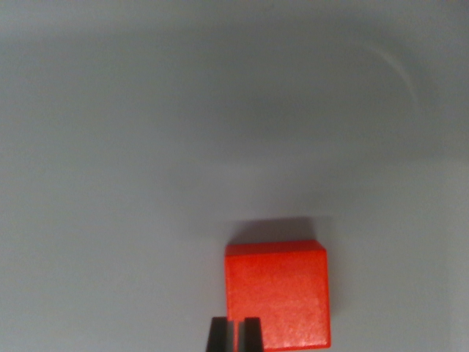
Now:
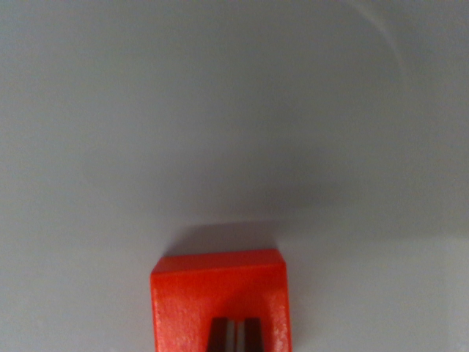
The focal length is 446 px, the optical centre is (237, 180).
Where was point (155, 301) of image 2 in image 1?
[228, 276]
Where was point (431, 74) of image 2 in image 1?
[439, 105]
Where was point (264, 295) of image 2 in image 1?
[310, 273]
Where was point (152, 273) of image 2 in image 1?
[226, 256]
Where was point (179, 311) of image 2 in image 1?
[246, 284]
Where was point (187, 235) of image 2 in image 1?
[246, 228]
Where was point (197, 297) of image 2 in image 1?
[259, 274]
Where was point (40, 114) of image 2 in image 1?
[138, 134]
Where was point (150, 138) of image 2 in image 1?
[220, 153]
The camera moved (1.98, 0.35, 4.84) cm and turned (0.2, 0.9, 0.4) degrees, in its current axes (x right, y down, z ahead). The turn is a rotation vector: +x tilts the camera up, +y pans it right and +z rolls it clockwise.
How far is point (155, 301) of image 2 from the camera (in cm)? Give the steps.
In image 1: (228, 276)
Lens distortion: small
With the camera's turn undone = (228, 276) rotated by (-0.2, -0.9, -0.4) degrees = (222, 278)
Shift in x = 222 − 155 = 67 px
Pixels from centre = 222 − 237 = -15 px
Depth = (focal length × move right − pixels from centre × move ahead) / shift = (446 × 1.98 − (-15) × 4.84) / 67 = (883.08 − (-72.6)) / 67 = 955.68 / 67 = 14.3 cm
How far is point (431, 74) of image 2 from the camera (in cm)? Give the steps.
In image 1: (439, 105)
Lens distortion: small
With the camera's turn undone = (439, 105) rotated by (-0.2, -0.9, -0.4) degrees = (430, 106)
Shift in y = 106 − 74 = 32 px
Pixels from centre = 106 − 180 = -74 px
Depth = (focal length × move down − pixels from centre × move ahead) / shift = (446 × 0.35 − (-74) × 4.84) / 32 = (156.1 − (-358.16)) / 32 = 514.26 / 32 = 16.1 cm
